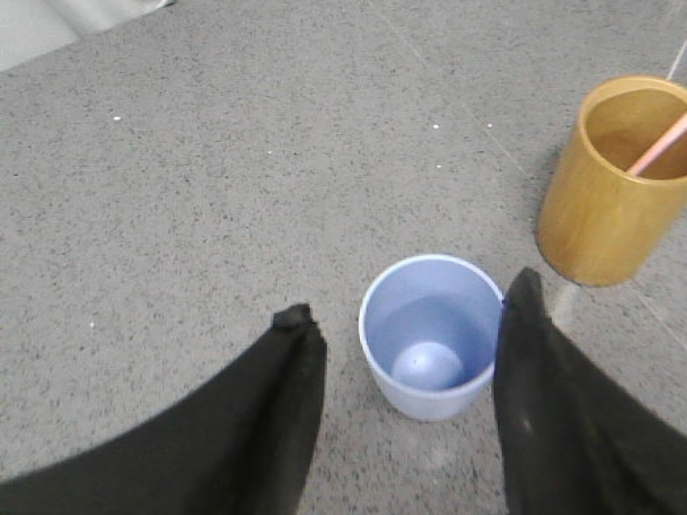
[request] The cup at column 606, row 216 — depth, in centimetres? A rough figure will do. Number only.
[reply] 38
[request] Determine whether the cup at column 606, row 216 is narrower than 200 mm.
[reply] Yep.
